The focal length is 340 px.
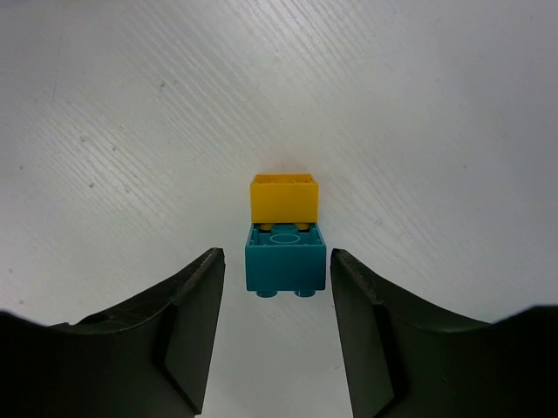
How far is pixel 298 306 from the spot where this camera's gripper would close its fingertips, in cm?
7.1

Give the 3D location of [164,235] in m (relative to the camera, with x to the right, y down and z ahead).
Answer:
(-0.064, 0.016, 0.198)

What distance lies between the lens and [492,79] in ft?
0.581

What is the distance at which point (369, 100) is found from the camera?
7.09 inches

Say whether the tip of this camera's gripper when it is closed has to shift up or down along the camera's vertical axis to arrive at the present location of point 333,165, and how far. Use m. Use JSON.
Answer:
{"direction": "up", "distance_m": 0.044}

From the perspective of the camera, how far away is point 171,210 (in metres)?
0.194

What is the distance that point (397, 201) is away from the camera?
19.2 cm

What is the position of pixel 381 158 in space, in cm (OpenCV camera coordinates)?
(5.7, -2.7, 18.7)

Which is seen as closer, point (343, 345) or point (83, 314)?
point (343, 345)

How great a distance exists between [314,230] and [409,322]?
8.5 cm

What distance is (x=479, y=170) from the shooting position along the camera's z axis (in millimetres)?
188

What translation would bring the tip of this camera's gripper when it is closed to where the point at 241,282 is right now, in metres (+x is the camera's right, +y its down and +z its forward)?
(-0.021, 0.024, 0.055)

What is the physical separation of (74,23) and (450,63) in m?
0.193

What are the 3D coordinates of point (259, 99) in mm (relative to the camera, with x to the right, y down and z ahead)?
(-9, -57, 180)

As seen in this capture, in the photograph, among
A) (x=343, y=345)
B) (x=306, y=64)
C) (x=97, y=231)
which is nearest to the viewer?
(x=343, y=345)

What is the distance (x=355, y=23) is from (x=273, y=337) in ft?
0.599

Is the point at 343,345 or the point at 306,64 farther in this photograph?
the point at 306,64

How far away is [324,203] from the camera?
19.3cm

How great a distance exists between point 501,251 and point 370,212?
0.082m

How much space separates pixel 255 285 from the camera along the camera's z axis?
5.37 inches

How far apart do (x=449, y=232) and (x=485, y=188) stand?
3.1 cm

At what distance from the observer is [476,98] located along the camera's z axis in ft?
0.589

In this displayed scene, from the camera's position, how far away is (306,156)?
18.7cm

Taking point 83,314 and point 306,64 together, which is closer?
point 306,64

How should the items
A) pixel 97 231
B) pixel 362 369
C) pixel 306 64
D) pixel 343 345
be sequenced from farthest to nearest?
pixel 97 231, pixel 306 64, pixel 343 345, pixel 362 369

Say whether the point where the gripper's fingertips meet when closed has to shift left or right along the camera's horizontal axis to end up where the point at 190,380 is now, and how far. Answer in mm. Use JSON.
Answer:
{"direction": "left", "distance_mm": 24}

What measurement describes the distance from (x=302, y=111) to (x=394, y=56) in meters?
0.055
